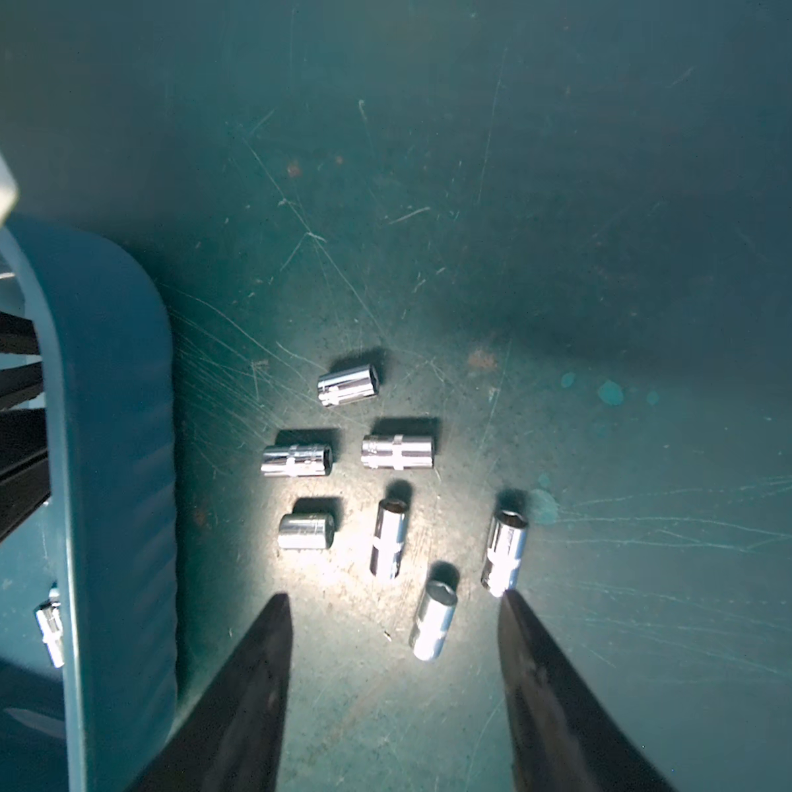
For the fingers to point right at the shiny metal socket seen at <344, 386>, the wrist-cam view says move up.
With respect to the fingers, the shiny metal socket seen at <344, 386> is located on the left.
Measured along the approach axis, the fingertips are short of the shiny metal socket seen at <344, 386> by 8.2 centimetres.
